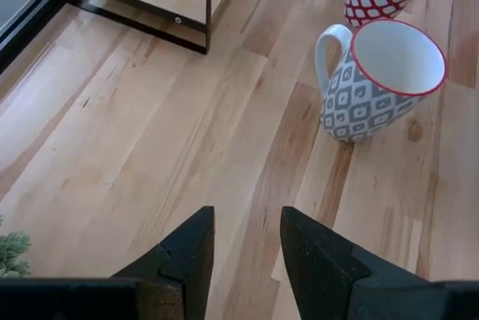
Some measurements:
Operator: Is the grey-and-white patterned mug to be moved right or left in the image to line up with the gripper, which stays still?
Robot: left
Operator: Tell me: right or left, which way does the handle have to move to be centred across the width of the photo?
Robot: left
